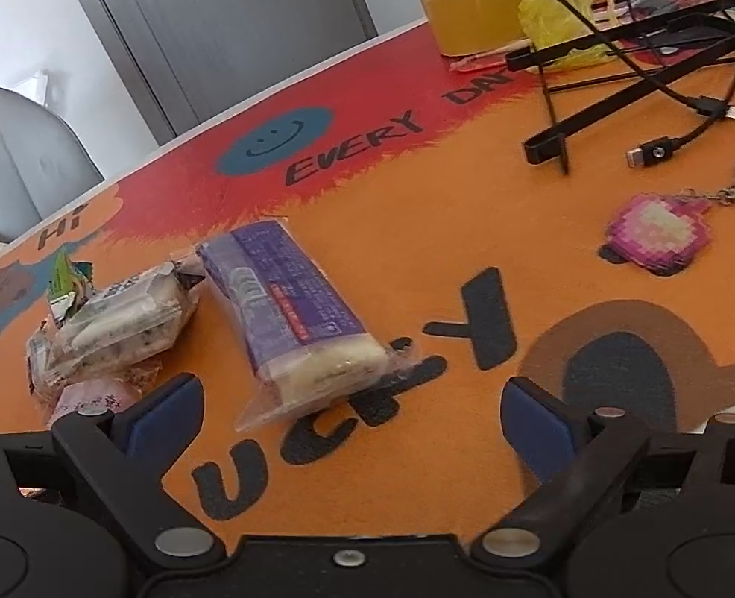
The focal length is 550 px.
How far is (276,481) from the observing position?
0.604 ft

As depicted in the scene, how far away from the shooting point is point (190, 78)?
1.73m

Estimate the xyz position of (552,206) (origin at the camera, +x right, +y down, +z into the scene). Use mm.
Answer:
(83, -40, 236)

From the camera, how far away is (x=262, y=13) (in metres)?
1.69

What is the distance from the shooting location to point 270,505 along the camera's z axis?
0.18 m

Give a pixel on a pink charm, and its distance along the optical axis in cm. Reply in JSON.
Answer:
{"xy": [661, 233], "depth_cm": 19.6}

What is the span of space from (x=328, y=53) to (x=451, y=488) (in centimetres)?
193.9

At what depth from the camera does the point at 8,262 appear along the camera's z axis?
44.6cm

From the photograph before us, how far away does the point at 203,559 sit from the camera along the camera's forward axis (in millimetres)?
56

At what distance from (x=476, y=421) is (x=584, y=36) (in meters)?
0.27

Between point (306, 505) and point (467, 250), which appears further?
point (467, 250)

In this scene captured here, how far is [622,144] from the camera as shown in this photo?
249 mm

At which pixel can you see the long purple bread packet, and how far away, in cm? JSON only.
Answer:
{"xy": [297, 316], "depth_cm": 19.6}

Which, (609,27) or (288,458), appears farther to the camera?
(609,27)

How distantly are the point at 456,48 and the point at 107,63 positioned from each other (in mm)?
1627

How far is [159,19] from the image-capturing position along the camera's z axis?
1.58 metres

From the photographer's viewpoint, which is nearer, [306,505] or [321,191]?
[306,505]

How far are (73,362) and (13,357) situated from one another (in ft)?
0.45

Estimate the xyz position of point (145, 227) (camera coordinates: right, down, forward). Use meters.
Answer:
(-0.159, -0.050, 0.375)
